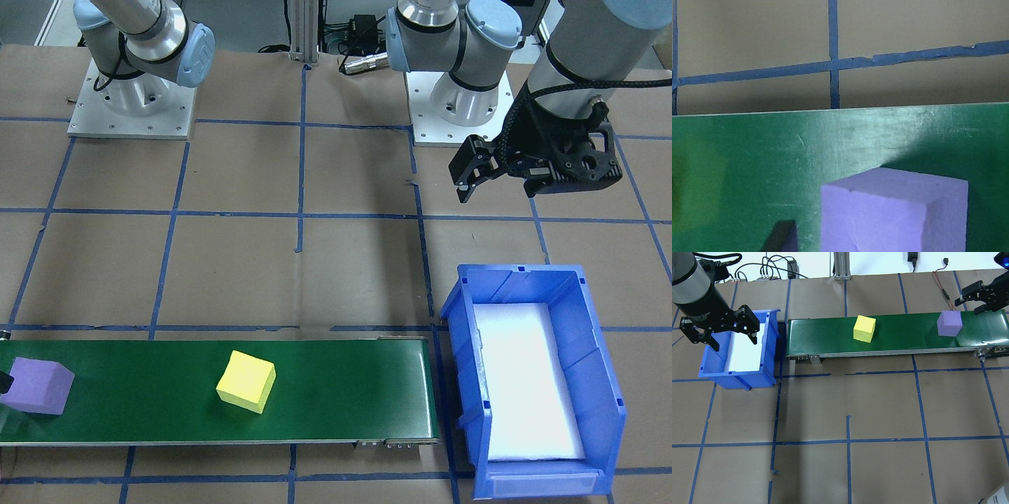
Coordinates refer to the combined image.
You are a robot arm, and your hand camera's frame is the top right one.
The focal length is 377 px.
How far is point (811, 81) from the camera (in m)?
0.354
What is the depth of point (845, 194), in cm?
18.0
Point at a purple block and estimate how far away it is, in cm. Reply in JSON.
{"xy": [892, 237], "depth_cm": 16.5}
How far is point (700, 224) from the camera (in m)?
0.328
